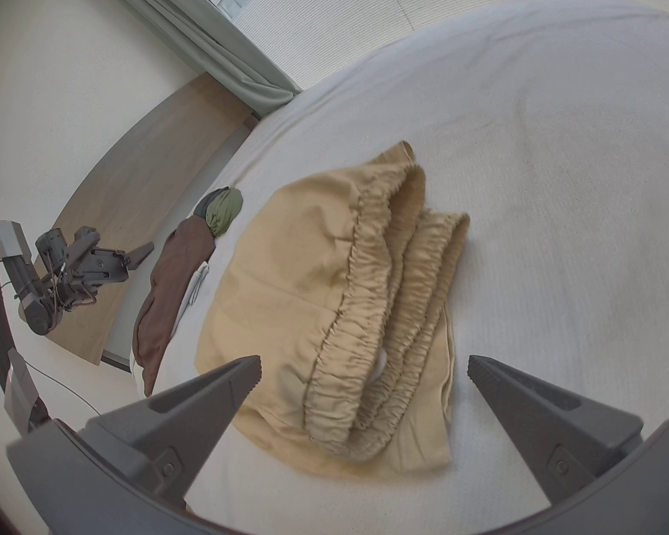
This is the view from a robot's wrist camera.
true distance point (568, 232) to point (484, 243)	2 inches
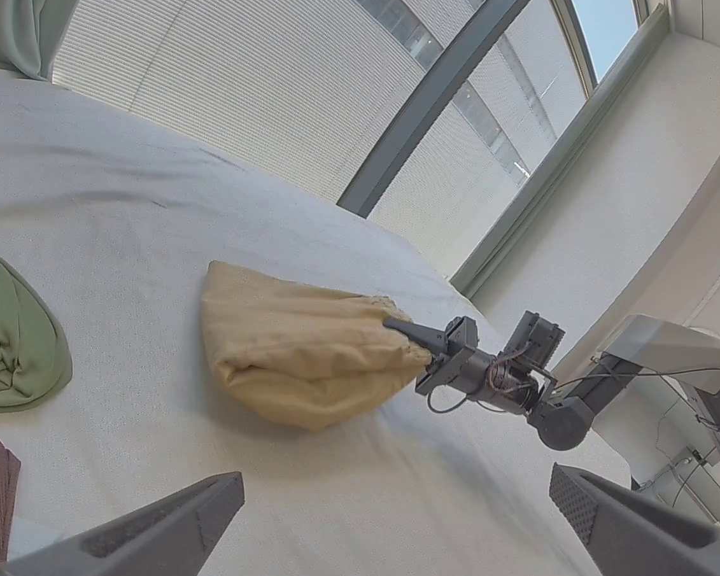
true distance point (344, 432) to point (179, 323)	8 inches
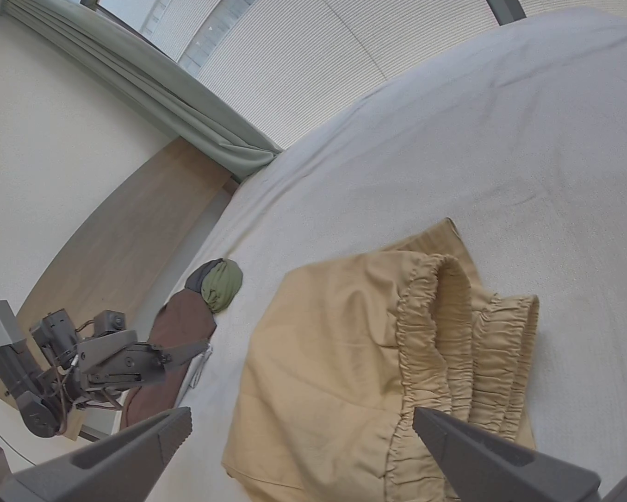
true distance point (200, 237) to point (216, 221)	6 inches
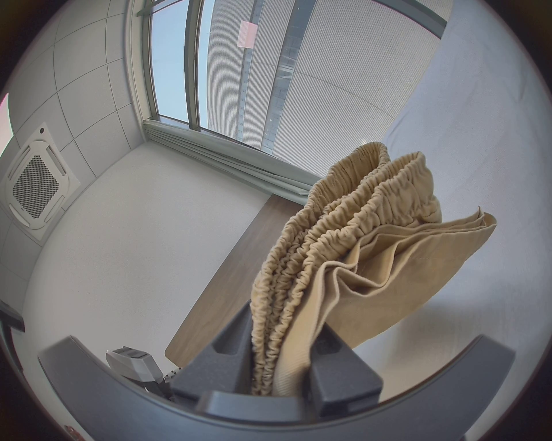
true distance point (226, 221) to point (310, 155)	32 inches
